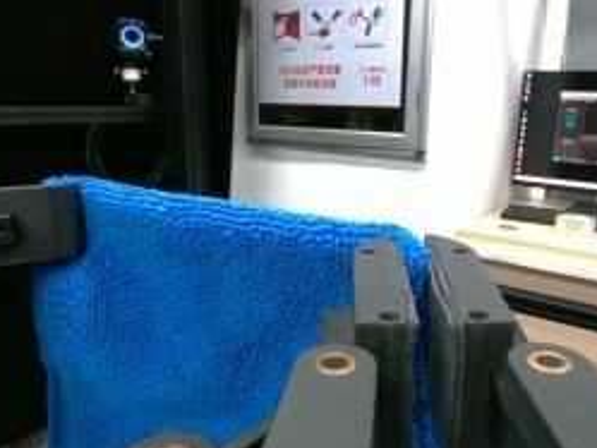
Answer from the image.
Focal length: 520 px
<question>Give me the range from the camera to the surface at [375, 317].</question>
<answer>The camera is 0.08 m from the surface at [375, 317].</answer>
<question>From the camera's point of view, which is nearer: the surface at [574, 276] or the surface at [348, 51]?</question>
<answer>That's the surface at [574, 276].</answer>
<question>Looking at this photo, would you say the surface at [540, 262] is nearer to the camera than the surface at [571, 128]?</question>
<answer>yes</answer>
